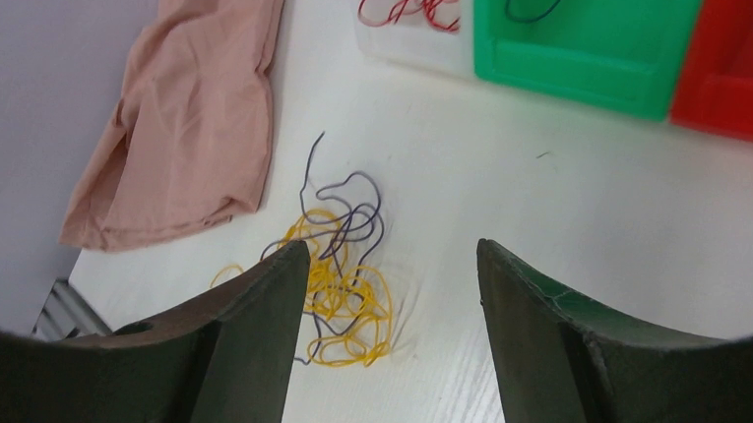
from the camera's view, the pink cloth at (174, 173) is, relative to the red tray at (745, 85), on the left.
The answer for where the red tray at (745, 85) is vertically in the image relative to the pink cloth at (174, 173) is up.
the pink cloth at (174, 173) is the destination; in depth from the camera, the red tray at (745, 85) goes farther
